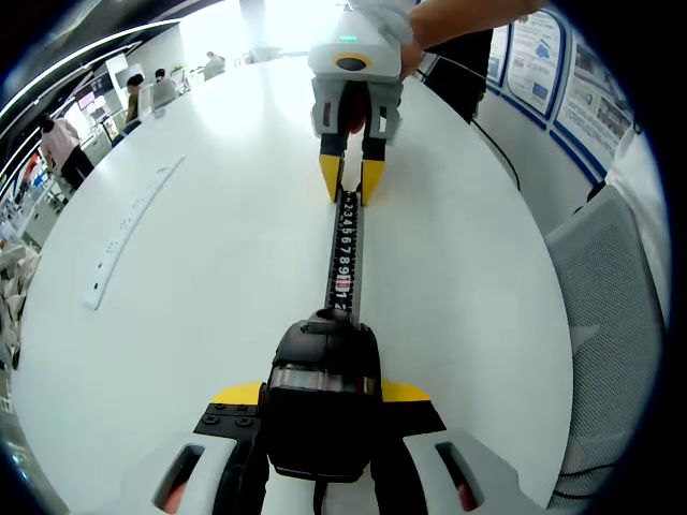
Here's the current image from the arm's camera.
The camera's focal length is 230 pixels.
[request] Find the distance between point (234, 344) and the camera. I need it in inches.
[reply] about 6.3 in
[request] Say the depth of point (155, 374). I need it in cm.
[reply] about 14.2 cm
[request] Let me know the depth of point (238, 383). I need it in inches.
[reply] about 5.7 in
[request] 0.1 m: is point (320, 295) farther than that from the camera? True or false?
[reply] true
